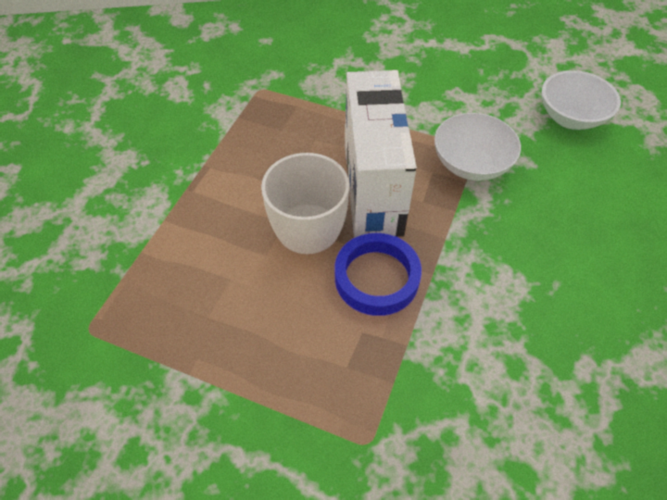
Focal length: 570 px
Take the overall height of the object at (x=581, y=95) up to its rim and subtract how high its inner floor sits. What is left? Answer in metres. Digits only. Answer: 0.043
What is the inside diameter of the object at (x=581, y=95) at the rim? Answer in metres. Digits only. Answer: 0.099
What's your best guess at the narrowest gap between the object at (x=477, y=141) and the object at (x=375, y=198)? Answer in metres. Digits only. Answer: 0.053
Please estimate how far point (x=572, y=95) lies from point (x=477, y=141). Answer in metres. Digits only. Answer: 0.177
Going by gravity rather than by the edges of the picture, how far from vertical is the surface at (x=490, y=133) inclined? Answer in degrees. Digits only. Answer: 37
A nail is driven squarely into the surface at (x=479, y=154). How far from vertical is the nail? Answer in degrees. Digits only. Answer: 1
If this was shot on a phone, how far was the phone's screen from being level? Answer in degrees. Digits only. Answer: 34
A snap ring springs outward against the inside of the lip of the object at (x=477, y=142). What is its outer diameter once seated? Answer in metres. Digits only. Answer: 0.110
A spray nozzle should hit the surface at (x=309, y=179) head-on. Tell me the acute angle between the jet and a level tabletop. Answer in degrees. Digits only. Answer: 6
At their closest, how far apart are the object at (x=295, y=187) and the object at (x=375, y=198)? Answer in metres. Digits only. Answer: 0.007
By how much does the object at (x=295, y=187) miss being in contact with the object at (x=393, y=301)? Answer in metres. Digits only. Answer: 0.017
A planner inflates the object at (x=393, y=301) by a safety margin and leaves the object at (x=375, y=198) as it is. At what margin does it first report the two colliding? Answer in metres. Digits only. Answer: 0.009
